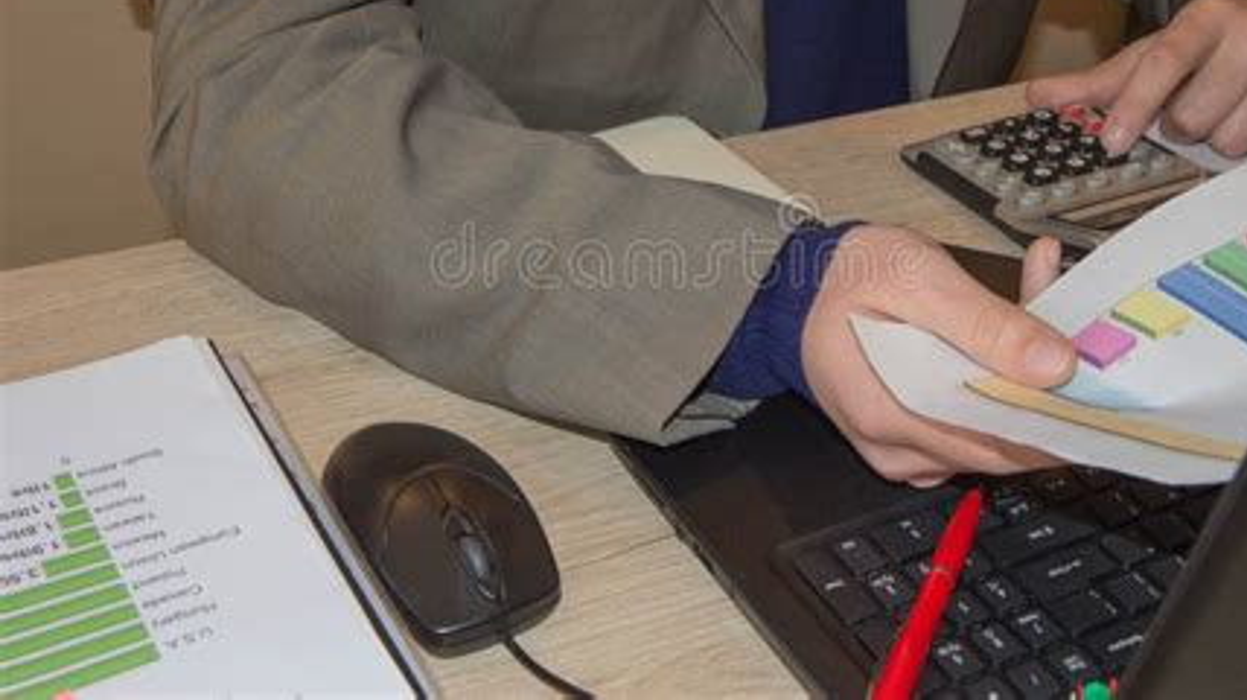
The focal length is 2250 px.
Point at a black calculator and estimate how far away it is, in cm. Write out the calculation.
Pixel: (1053, 176)
Edge pixels: (901, 156), (1207, 176)
Size in the image = √((1207 − 901)² + (176 − 156)²) = 307 px
Actual size ≈ 15.0 cm
Distance from the camera = focal length × actual size / size in the image = 2250 × 15.0 / 307 = 109.9 cm
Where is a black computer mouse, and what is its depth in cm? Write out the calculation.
Pixel: (444, 535)
Edge pixels: (356, 433), (522, 625)
Size in the image = √((522 − 356)² + (625 − 433)²) = 254 px
Actual size ≈ 9.5 cm
Distance from the camera = focal length × actual size / size in the image = 2250 × 9.5 / 254 = 84.2 cm
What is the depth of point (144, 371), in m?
0.919
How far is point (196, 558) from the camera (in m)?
0.825
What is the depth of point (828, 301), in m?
0.906
